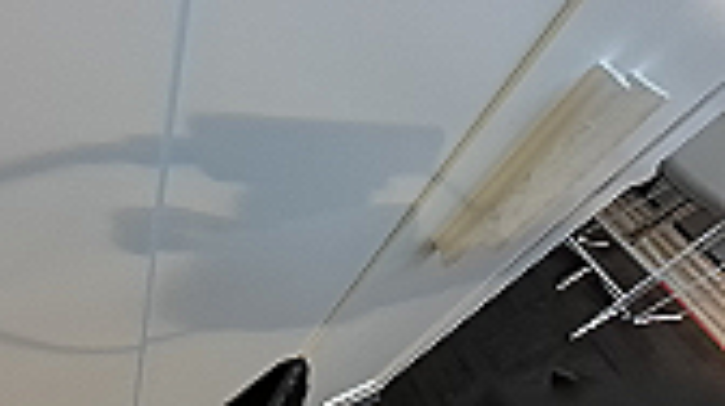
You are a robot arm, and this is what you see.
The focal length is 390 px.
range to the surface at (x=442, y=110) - 0.24 metres
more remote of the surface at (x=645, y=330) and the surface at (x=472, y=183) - the surface at (x=645, y=330)
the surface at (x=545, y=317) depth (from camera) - 1.80 metres
